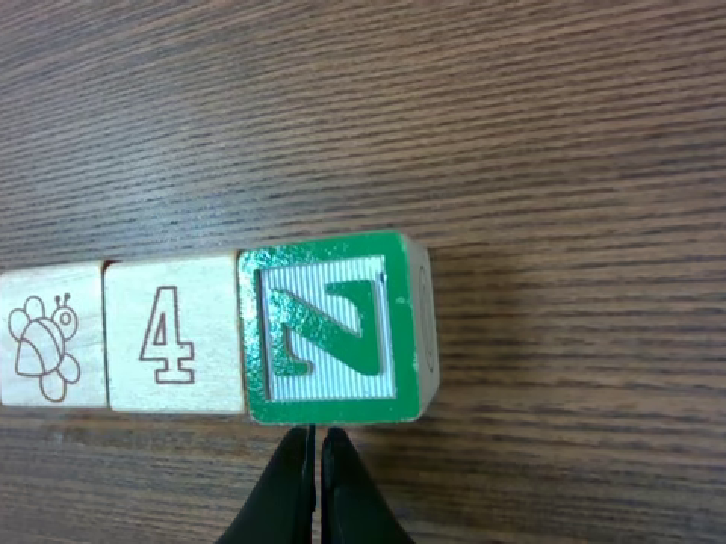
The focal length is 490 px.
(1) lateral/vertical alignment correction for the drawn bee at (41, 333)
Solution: Left: 5.8 cm, then up: 1.7 cm
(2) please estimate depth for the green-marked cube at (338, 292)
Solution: Approx. 8.1 cm
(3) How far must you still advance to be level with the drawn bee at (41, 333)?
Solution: Approx. 1.5 cm
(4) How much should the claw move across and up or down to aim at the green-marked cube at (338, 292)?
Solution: Right: 0.4 cm, then up: 3.4 cm
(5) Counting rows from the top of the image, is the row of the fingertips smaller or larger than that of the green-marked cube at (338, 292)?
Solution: Larger
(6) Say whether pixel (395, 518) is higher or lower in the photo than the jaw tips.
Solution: Lower
